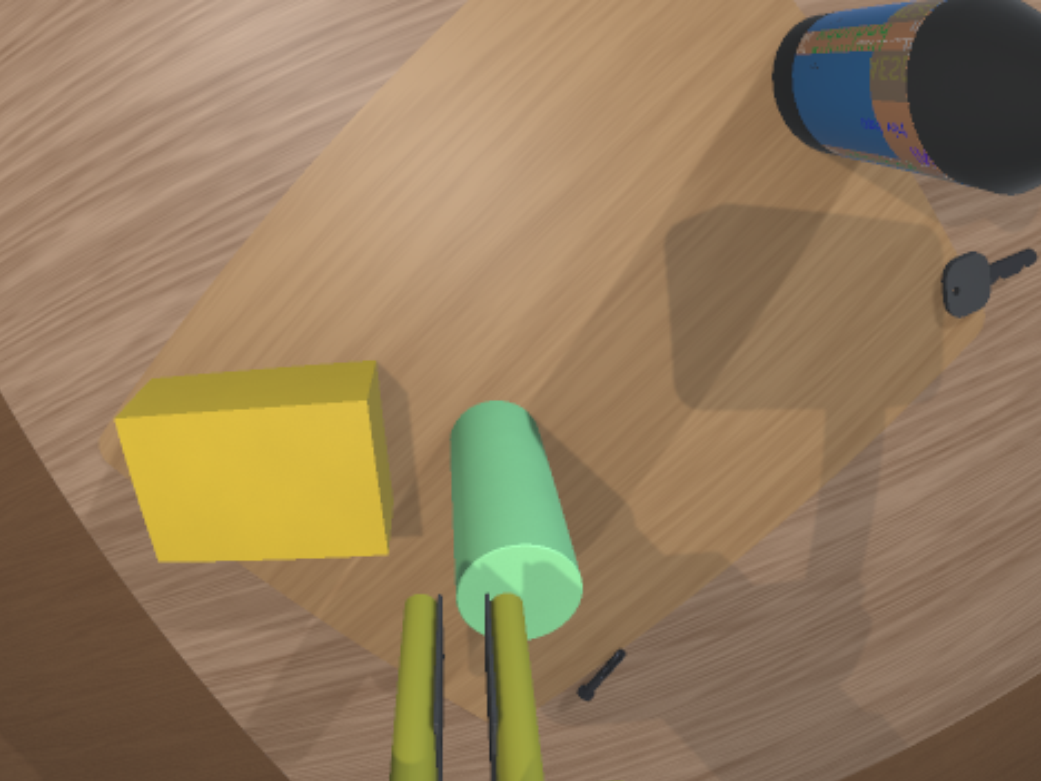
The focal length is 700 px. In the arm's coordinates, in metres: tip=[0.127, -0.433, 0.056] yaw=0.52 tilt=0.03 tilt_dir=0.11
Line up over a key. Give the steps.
Key: at (977, 279)
Spot straight below the gripper: (452, 407)
Gap right in the picture ~ 0.214 m
Gap up in the picture ~ 0.054 m
Picture right, in the arm's axes = (cos(yaw), sin(yaw)) = (cos(0.52), sin(0.52)) = (0.868, 0.497)
Picture up, in the arm's axes = (-sin(yaw), cos(yaw)) = (-0.497, 0.868)
Move = gap right * picture right + gap up * picture up = 0.214 * (0.868, 0.497) + 0.054 * (-0.497, 0.868) = (0.159, 0.153) m
New position = tip + move = (0.127, -0.433) + (0.159, 0.153) = (0.286, -0.280) m
Length of the move = sqrt(0.159**2 + 0.153**2) = 0.221 m
Lined up to begin with (within 0.02 m)? 0.221 >= 0.02, so no
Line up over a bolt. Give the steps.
Bolt: at (601, 675)
Spot straight below the gripper: (452, 407)
Gap right in the picture ~ 0.066 m
Gap up in the picture ~ -0.135 m
Picture right, in the arm's axes = (cos(yaw), sin(yaw)) = (cos(0.52), sin(0.52)) = (0.868, 0.497)
Picture up, in the arm's axes = (-sin(yaw), cos(yaw)) = (-0.497, 0.868)
Move = gap right * picture right + gap up * picture up = 0.066 * (0.868, 0.497) + (-0.135) * (-0.497, 0.868) = (0.124, -0.084) m
New position = tip + move = (0.127, -0.433) + (0.124, -0.084) = (0.251, -0.517) m
Length of the move = sqrt(0.124**2 + (-0.084)**2) = 0.150 m
Lined up to begin with (within 0.02 m)? 0.150 >= 0.02, so no
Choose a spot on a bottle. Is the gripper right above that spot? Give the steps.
Bottle: at (970, 94)
Spot straight below the gripper: (452, 407)
Gap right in the picture ~ 0.112 m
Gap up in the picture ~ 0.117 m
Picture right, in the arm's axes = (cos(yaw), sin(yaw)) = (cos(0.52), sin(0.52)) = (0.868, 0.497)
Picture up, in the arm's axes = (-sin(yaw), cos(yaw)) = (-0.497, 0.868)
Move = gap right * picture right + gap up * picture up = 0.112 * (0.868, 0.497) + 0.117 * (-0.497, 0.868) = (0.039, 0.157) m
New position = tip + move = (0.127, -0.433) + (0.039, 0.157) = (0.166, -0.276) m
Length of the move = sqrt(0.039**2 + 0.157**2) = 0.162 m
Lined up (within 0.02 m)? 0.162 >= 0.02, so no
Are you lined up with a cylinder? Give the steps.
Cylinder: at (508, 519)
Spot straight below the gripper: (452, 407)
Gap right in the picture ~ 0.013 m
Gap up in the picture ~ 0.002 m
Picture right, in the arm's axes = (cos(yaw), sin(yaw)) = (cos(0.52), sin(0.52)) = (0.868, 0.497)
Picture up, in the arm's axes = (-sin(yaw), cos(yaw)) = (-0.497, 0.868)
Move = gap right * picture right + gap up * picture up = 0.013 * (0.868, 0.497) + 0.002 * (-0.497, 0.868) = (0.010, 0.008) m
New position = tip + move = (0.127, -0.433) + (0.010, 0.008) = (0.137, -0.425) m
Length of the move = sqrt(0.010**2 + 0.008**2) = 0.013 m
Lined up (within 0.02 m)? 0.013 < 0.02, so yes
